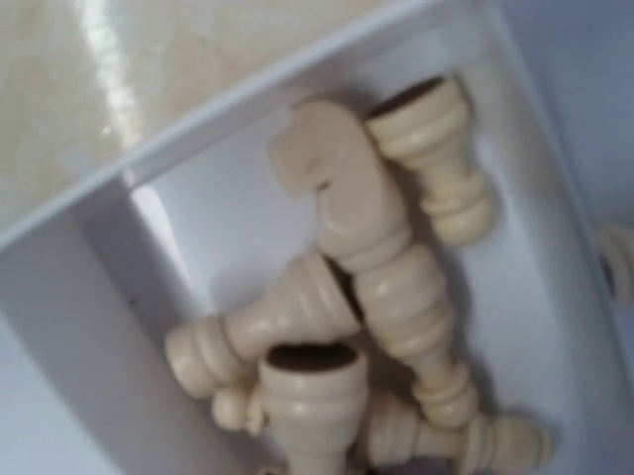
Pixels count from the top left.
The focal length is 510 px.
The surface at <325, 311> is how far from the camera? about 0.08 m
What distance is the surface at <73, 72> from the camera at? about 0.09 m
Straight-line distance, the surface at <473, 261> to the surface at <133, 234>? about 0.07 m
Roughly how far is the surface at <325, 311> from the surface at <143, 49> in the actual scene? about 0.06 m
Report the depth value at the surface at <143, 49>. about 0.09 m
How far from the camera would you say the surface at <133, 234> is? about 0.10 m
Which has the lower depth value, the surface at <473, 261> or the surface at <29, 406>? the surface at <473, 261>
